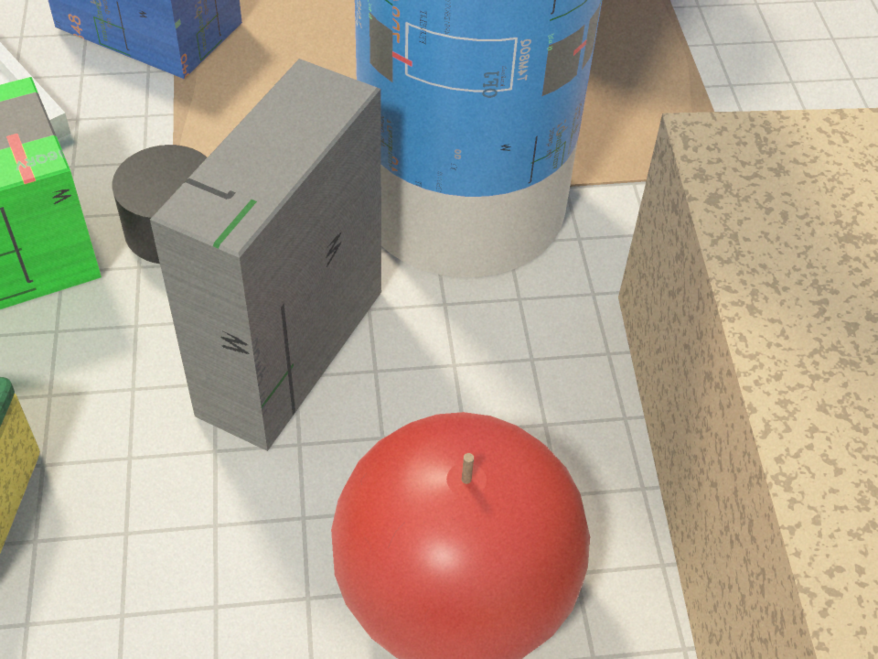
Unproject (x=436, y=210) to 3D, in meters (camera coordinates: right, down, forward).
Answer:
(-0.001, -0.039, 0.391)

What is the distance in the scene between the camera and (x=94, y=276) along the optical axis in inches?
16.05

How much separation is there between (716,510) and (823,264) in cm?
7.0

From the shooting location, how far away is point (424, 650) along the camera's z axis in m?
0.29

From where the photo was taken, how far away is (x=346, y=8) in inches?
19.89

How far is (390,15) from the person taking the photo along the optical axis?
0.34m

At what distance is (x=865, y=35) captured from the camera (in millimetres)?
508

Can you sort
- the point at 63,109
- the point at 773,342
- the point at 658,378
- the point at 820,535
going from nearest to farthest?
the point at 820,535
the point at 773,342
the point at 658,378
the point at 63,109

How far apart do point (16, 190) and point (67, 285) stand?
48 millimetres

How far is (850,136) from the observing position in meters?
0.34

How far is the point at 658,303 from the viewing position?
1.179 ft

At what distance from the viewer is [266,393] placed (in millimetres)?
349

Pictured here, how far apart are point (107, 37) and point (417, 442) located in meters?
0.26

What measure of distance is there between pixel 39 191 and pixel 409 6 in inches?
5.14

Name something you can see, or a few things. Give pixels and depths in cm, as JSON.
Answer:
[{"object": "box", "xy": [275, 250], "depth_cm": 31.6}]

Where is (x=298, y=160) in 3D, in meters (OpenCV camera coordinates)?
(-0.038, -0.045, 0.319)

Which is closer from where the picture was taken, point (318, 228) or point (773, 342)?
point (773, 342)

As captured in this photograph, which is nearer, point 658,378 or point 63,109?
point 658,378
